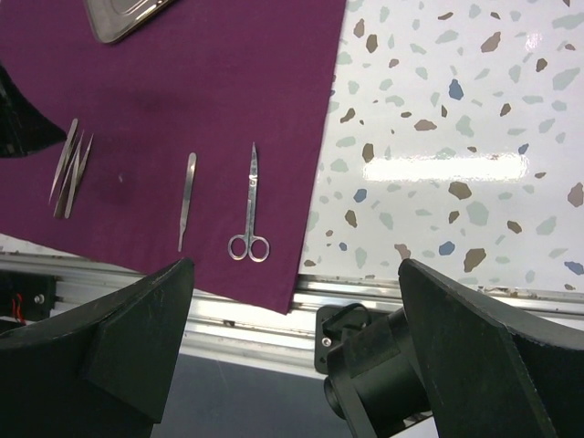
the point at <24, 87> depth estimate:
57.5 cm.
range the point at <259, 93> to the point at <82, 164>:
29.4 cm.
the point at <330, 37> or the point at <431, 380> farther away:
The point at <330, 37>.
